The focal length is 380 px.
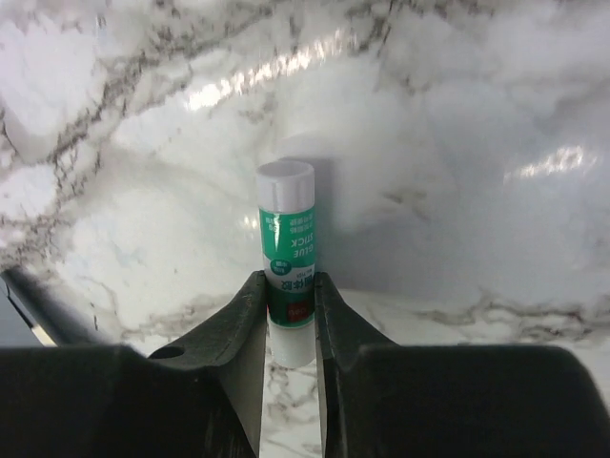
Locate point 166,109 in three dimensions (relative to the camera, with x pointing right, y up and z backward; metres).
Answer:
(-0.054, 0.046, -0.141)

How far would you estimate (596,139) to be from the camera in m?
0.100

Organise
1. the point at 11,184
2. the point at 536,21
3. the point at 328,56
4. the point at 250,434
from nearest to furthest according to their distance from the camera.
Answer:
the point at 250,434, the point at 536,21, the point at 328,56, the point at 11,184

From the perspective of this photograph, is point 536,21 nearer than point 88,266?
Yes

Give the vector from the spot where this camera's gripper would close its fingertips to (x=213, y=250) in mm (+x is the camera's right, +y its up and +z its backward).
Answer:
(-36, 11, -18)

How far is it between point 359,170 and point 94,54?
0.110 m

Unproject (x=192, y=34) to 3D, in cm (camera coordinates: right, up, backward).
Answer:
(-3.9, 6.6, -12.5)

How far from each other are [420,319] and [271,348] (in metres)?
0.070

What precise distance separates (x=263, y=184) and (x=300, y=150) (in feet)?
0.069

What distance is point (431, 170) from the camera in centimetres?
11.9

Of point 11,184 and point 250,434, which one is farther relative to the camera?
point 11,184

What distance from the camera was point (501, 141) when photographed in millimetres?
108

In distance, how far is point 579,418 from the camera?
3.1 cm

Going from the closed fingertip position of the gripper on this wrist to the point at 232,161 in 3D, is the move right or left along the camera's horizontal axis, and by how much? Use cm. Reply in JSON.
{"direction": "left", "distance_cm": 2.3}

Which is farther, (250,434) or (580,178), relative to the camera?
(580,178)

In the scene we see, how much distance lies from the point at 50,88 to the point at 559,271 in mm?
207

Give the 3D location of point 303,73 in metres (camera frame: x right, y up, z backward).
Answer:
(-0.001, 0.050, -0.118)

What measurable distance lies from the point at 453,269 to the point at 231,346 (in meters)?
0.087

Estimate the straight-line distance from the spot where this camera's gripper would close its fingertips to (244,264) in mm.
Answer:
27

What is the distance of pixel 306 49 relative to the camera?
115 mm

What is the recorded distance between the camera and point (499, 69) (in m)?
0.100

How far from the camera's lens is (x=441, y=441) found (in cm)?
2.9

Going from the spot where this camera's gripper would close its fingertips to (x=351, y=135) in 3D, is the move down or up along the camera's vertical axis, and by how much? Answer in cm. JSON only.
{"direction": "up", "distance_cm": 5.1}

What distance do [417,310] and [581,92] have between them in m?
0.087

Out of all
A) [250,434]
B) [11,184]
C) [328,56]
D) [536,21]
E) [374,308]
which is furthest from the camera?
[11,184]

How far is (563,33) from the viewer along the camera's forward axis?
0.092m

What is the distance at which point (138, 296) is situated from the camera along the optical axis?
20.0 cm
